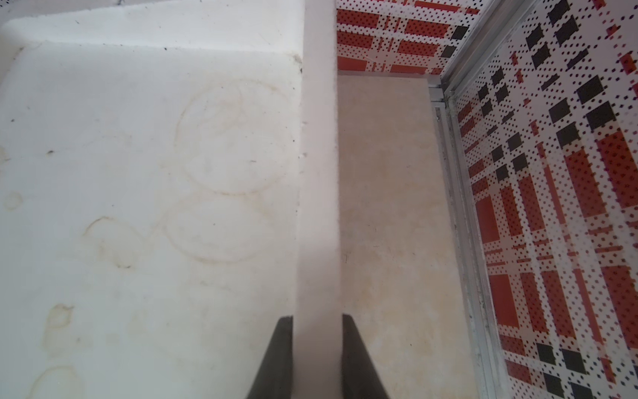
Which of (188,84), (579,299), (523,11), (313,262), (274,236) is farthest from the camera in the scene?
(523,11)

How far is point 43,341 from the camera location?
0.329ft

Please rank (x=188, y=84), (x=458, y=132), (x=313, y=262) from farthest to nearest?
(x=458, y=132), (x=188, y=84), (x=313, y=262)

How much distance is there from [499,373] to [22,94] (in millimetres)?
590

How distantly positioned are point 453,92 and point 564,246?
1.024 feet

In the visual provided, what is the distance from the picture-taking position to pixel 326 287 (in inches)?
3.33

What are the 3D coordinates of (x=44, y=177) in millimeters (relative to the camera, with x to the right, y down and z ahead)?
(-140, -10, 123)

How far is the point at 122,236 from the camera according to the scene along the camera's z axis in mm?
114

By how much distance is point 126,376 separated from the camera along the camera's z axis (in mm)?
97

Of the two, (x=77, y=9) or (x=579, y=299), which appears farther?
(x=579, y=299)

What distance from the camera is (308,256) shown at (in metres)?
0.088

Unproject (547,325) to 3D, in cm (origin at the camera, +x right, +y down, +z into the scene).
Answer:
(29.1, 14.9, 33.7)

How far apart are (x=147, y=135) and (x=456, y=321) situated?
414 millimetres

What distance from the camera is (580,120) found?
0.298m

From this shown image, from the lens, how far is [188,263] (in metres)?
0.111

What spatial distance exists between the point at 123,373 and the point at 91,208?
7.1 cm

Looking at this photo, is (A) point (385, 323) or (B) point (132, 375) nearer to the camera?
(B) point (132, 375)

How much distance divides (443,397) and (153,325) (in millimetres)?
377

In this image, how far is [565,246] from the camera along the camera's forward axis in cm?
31.5

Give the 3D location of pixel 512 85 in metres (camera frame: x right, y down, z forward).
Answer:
(0.289, -0.159, 0.390)

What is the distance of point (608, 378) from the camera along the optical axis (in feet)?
0.899

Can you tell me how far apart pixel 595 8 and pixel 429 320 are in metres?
0.386

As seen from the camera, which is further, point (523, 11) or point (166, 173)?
point (523, 11)
